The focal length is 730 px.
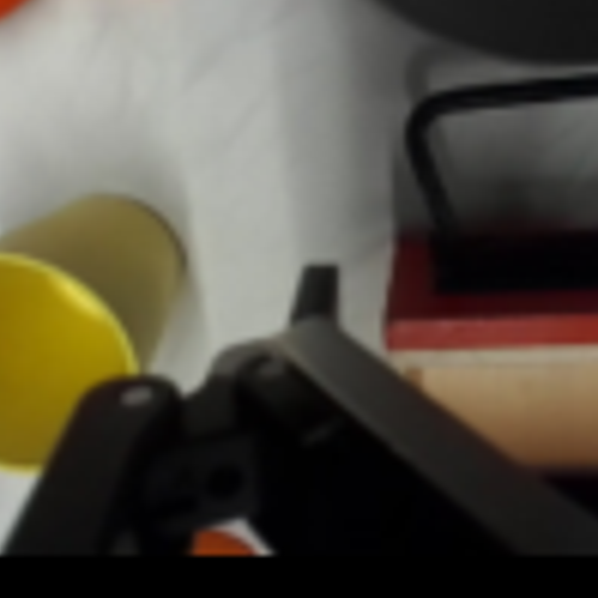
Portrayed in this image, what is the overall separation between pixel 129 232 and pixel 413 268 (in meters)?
0.107

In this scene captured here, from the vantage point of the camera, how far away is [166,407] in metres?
0.106

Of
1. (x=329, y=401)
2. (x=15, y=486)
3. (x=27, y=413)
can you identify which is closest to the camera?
(x=329, y=401)

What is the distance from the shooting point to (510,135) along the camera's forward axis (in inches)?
10.75

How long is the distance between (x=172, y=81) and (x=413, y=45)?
95mm

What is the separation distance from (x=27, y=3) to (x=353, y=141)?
0.135 m

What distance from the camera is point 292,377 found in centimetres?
10.8

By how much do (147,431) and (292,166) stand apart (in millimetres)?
204

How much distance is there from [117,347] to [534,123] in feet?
0.635

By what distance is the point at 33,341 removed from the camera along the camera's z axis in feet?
1.022

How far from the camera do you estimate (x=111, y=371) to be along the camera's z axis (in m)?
0.311

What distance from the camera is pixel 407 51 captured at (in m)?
0.264

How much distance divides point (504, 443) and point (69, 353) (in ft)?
0.622

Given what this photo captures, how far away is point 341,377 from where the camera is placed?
0.100m

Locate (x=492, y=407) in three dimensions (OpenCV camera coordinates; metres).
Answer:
(0.085, 0.048, 0.324)

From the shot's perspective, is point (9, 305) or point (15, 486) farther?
point (15, 486)

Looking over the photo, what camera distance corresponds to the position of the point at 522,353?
0.217m

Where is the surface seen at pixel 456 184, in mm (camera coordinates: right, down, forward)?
(63, -46, 285)

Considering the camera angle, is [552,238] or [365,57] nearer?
[552,238]

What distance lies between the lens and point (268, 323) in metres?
0.325

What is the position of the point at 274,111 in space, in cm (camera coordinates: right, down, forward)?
(-1.0, -7.4, 28.3)

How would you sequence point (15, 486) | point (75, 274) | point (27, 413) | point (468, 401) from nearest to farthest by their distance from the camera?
1. point (75, 274)
2. point (27, 413)
3. point (468, 401)
4. point (15, 486)
